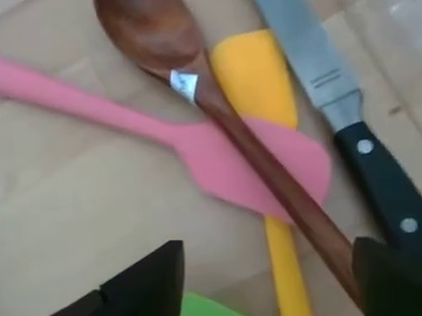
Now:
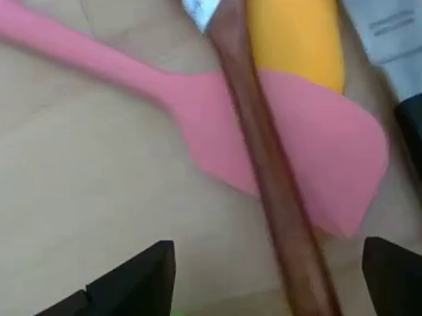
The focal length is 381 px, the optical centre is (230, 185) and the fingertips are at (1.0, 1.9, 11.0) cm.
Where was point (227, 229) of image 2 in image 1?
[225, 234]
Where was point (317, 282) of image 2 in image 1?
[295, 263]
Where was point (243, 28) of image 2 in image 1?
[220, 93]
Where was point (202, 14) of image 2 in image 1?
[187, 88]
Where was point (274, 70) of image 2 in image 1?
[250, 119]
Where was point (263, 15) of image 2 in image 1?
[235, 80]
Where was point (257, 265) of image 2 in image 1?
[249, 256]
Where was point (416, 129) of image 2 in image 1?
[349, 149]
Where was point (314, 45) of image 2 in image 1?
[275, 100]
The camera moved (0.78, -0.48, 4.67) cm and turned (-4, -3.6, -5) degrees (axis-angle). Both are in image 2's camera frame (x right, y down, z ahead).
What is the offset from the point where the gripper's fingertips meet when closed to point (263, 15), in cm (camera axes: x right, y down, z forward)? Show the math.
Match in image 1: (235, 80)
Lens distortion: small
Corrected for the turn = (235, 80) rotated by (4, 3.6, 5) degrees = (270, 52)
Disparity in y = 52 - 15 = 37 px
Pixels from centre = 52 - 185 = -133 px
Depth = (focal length · move down - pixels from centre · move ahead) / disparity = (381 · (-0.48) - (-133) · 4.67) / 37 = (-182.88 - (-621.11)) / 37 = 438.23 / 37 = 11.8 cm
Right of the camera = (x - centre x) · depth / focal length = (263 - 230) · 11.8 / 381 = 1.0 cm
Down from the camera = (y - centre y) · depth / focal length = (15 - 185) · 11.8 / 381 = -5.3 cm
Offset = (right, down, depth) - fingertips = (1.0, -5.3, 11.8) - (1.0, 1.9, 11.0) = (0.0, -7.2, 0.8) cm
Would closing now pinch that exact spot? no
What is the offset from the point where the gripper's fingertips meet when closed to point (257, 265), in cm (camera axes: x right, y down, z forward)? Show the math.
Match in image 1: (249, 256)
Lens distortion: small
Corrected for the turn = (249, 256) rotated by (4, 3.6, 5) degrees = (268, 231)
Disparity in y = 231 - 265 = -34 px
Pixels from centre = 231 - 185 = 46 px
Depth = (focal length · move down - pixels from centre · move ahead) / disparity = (381 · (-0.48) - 46 · 4.67) / (-34) = (-182.88 - 214.82) / (-34) = -397.7 / (-34) = 11.7 cm
Right of the camera = (x - centre x) · depth / focal length = (257 - 230) · 11.7 / 381 = 0.8 cm
Down from the camera = (y - centre y) · depth / focal length = (265 - 185) · 11.7 / 381 = 2.5 cm
Offset = (right, down, depth) - fingertips = (0.8, 2.5, 11.7) - (1.0, 1.9, 11.0) = (-0.2, 0.6, 0.7) cm
Would closing now pinch that exact spot? maybe
